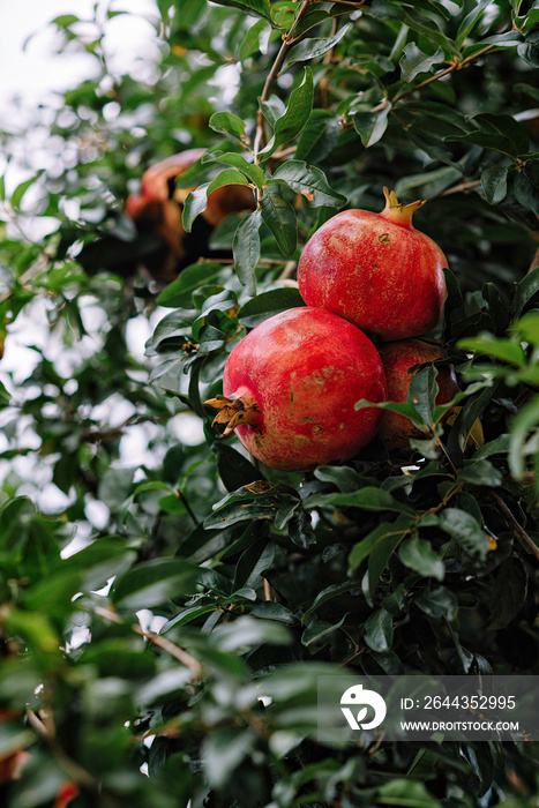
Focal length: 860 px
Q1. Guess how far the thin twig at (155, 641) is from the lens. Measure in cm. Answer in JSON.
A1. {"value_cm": 41.4}

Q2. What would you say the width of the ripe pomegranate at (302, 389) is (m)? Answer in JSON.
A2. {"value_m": 0.091}

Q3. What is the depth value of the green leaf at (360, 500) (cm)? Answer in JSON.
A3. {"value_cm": 44.5}

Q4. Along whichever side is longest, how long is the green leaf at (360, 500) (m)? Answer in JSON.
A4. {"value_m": 0.055}

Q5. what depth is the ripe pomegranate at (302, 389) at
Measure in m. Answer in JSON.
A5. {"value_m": 0.492}

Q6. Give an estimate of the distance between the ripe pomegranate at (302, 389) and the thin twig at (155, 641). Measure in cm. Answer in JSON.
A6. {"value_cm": 16.2}

